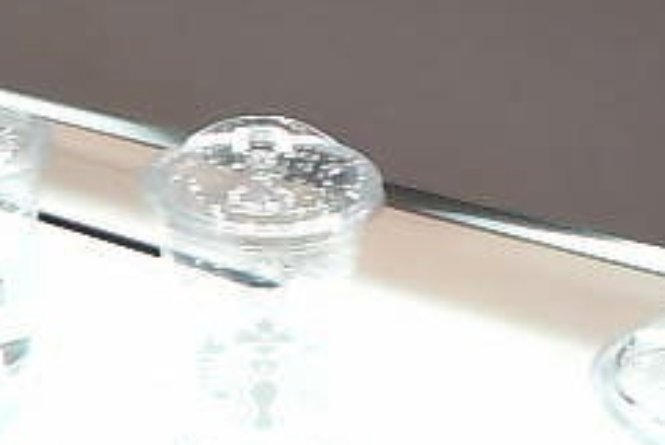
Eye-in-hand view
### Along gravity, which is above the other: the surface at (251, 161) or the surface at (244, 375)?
the surface at (251, 161)

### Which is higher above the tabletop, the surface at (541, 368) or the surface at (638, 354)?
the surface at (638, 354)

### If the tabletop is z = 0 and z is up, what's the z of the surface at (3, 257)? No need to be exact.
7 cm

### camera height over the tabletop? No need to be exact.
35 cm

